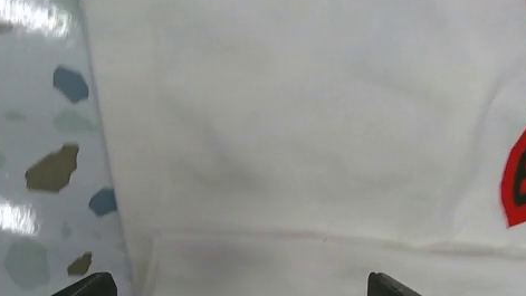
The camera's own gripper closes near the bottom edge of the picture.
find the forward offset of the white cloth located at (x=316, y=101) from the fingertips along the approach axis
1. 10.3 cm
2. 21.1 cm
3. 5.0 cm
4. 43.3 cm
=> 1. 10.3 cm
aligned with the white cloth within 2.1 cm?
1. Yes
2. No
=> 2. No
